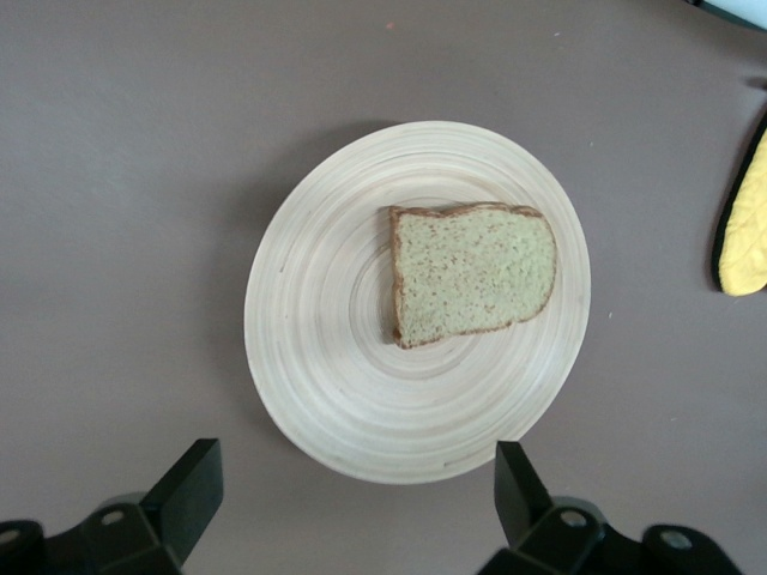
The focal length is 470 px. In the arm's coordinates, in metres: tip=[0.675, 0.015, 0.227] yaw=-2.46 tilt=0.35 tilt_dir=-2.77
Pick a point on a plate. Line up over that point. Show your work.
Plate: at (387, 413)
Spot straight below the gripper: (284, 325)
Gap right in the image: about 0.087 m
Gap up in the image: about -0.094 m
Image right, in the arm's axes = (cos(yaw), sin(yaw)) = (cos(-2.46), sin(-2.46)) = (-0.777, -0.630)
Image up, in the arm's axes = (-sin(yaw), cos(yaw)) = (0.630, -0.777)
Move = gap right * image right + gap up * image up = 0.087 * (-0.777, -0.630) + (-0.094) * (0.630, -0.777) = (-0.127, 0.018) m
New position = tip + move = (0.675, 0.015) + (-0.127, 0.018) = (0.548, 0.033) m
Length of the move = sqrt((-0.127)^2 + 0.018^2) = 0.128 m
Already lined up (within 0.02 m)? 0.128 >= 0.02, so no
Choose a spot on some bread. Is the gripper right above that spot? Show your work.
Bread: at (475, 266)
Spot straight below the gripper: (284, 325)
Gap right in the image: about 0.159 m
Gap up in the image: about 0.037 m
Image right, in the arm's axes = (cos(yaw), sin(yaw)) = (cos(-2.46), sin(-2.46)) = (-0.777, -0.630)
Image up, in the arm's axes = (-sin(yaw), cos(yaw)) = (0.630, -0.777)
Move = gap right * image right + gap up * image up = 0.159 * (-0.777, -0.630) + 0.037 * (0.630, -0.777) = (-0.100, -0.129) m
New position = tip + move = (0.675, 0.015) + (-0.100, -0.129) = (0.575, -0.114) m
Length of the move = sqrt((-0.100)^2 + (-0.129)^2) = 0.163 m
Lined up (within 0.02 m)? 0.163 >= 0.02, so no
